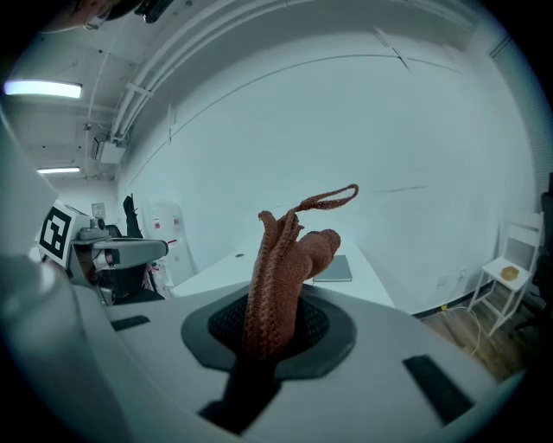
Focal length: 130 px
The cloth @ column 283, row 260 — depth?
A) 0.077 meters
B) 0.045 meters
C) 0.131 meters
D) 0.027 meters

A

Estimate depth: point column 331, row 126.
A) 4.177 meters
B) 2.277 meters
C) 0.677 meters
D) 1.242 meters

C

depth of point column 390, row 279
A) 0.663 meters
B) 0.403 meters

A

What's the straight distance from point column 242, row 242 over to the cloth @ column 283, row 260?
A) 0.984 meters
B) 2.109 meters

A

